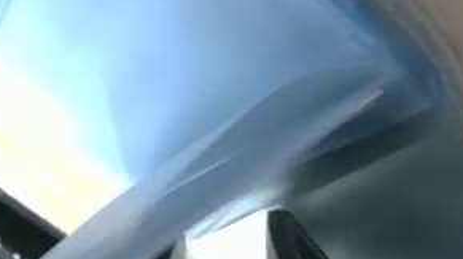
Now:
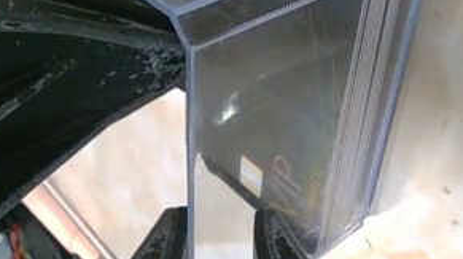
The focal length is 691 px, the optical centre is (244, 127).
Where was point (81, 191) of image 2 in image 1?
out of view
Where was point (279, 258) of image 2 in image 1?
on the gripper
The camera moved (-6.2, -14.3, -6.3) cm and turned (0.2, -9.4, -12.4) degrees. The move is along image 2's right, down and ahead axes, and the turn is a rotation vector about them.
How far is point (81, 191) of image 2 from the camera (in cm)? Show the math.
Match in image 1: out of view, so can't triangulate
Depth by eye: about 38.9 cm
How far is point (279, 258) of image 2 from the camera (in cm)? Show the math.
Match in image 1: it moves with the camera, so can't triangulate
Depth by eye: about 11.2 cm
